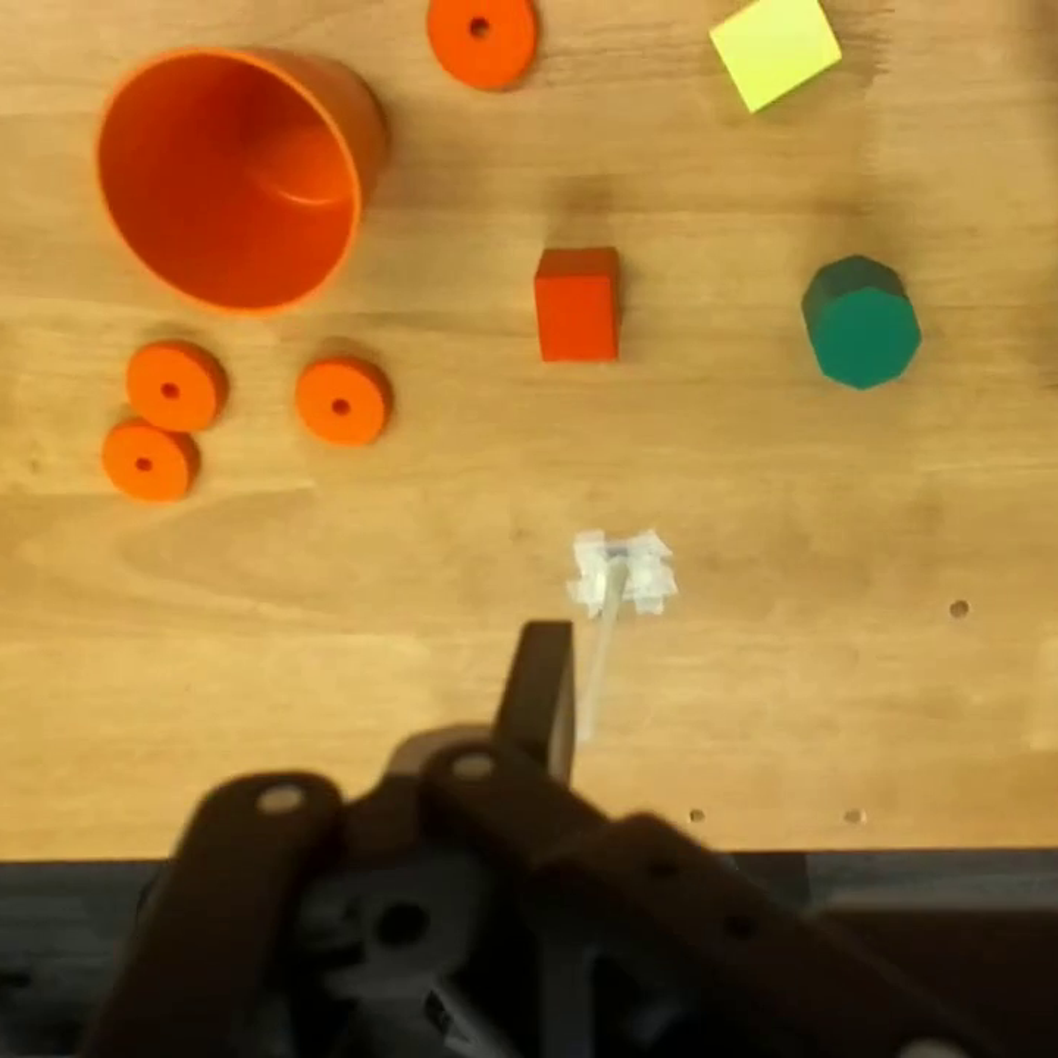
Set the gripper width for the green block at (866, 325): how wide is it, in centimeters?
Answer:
3.7 centimeters
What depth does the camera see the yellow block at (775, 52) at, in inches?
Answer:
13.7 inches
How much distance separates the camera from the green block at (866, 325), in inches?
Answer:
15.0 inches
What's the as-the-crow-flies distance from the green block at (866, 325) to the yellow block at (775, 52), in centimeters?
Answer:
9.5 centimeters
